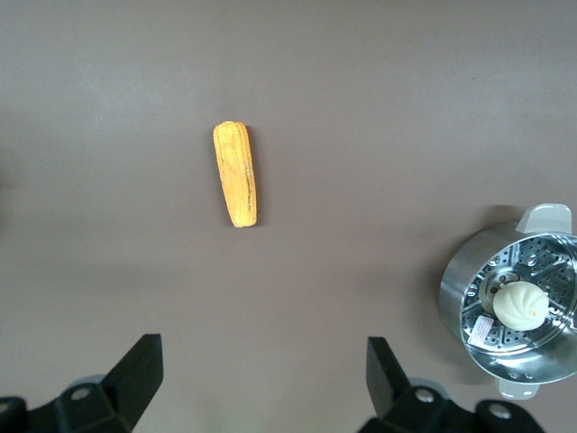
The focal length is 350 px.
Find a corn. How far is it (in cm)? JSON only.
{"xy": [235, 174], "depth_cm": 49.8}
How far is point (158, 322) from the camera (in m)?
0.60
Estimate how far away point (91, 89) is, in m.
0.52
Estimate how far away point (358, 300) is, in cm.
58.6
